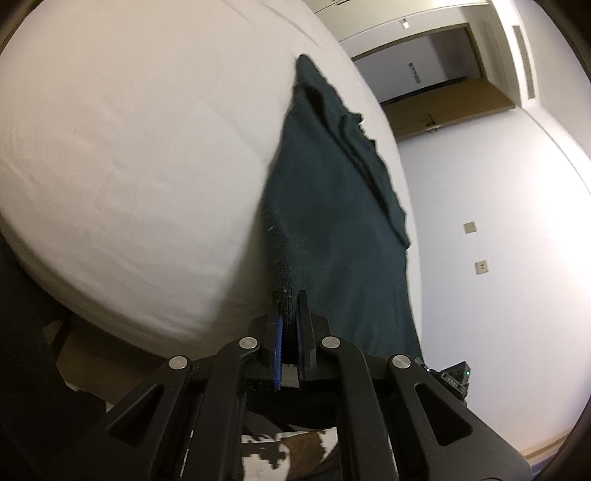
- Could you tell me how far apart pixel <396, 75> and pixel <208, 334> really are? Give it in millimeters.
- Around 4009 mm
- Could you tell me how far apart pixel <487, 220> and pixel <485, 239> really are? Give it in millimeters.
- Around 170 mm
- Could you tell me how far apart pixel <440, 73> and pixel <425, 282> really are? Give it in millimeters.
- Around 3569 mm
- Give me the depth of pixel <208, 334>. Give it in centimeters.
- Around 12.5 cm
